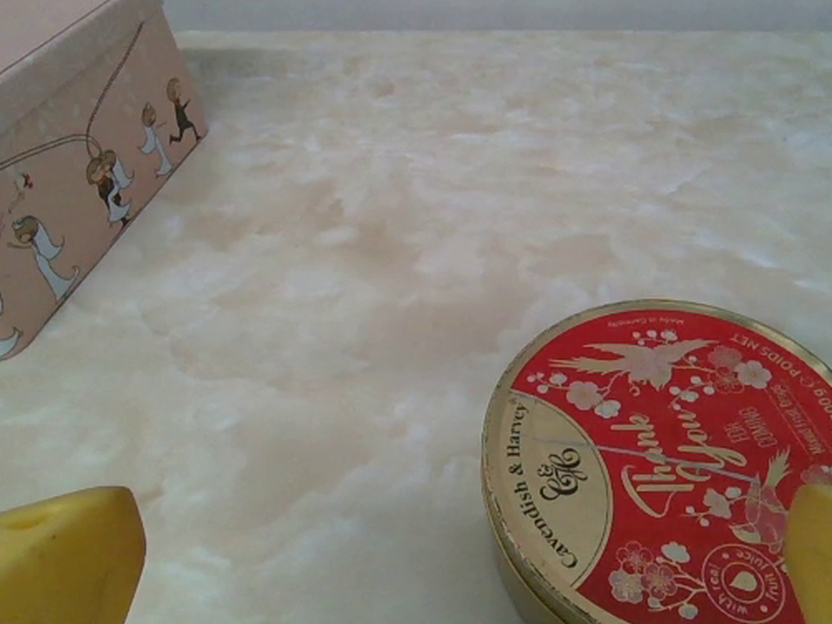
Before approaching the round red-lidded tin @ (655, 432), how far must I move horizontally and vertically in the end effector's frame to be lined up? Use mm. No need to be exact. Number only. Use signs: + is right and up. (48, -34)
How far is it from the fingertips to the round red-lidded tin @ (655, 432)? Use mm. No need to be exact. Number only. 84
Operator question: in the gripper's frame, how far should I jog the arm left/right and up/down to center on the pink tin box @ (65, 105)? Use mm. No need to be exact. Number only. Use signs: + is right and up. (-160, 20)
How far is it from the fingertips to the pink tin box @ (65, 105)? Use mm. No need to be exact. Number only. 254
